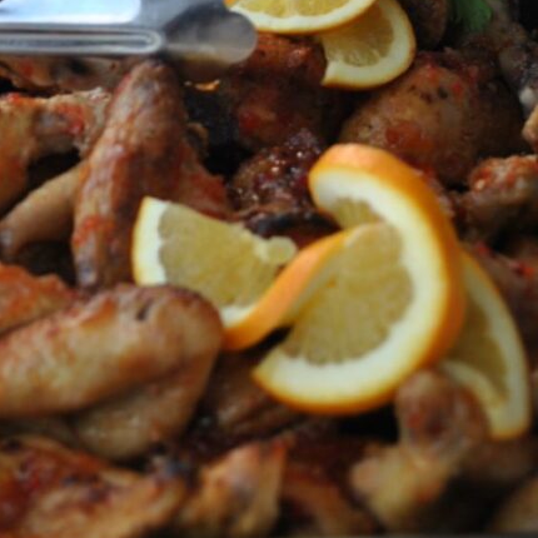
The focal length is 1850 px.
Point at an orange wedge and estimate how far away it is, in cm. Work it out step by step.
Location: (364, 289)
Edge pixels: (323, 412), (402, 162)
Size in pixels = √((402 − 323)² + (412 − 162)²) = 262 px
Real size ≈ 7.8 cm
Depth = focal length × real size ÷ size in pixels = 1850 × 7.8 ÷ 262 = 55.1 cm
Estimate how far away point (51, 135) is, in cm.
62.9
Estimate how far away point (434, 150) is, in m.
0.66
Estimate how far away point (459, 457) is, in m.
0.52
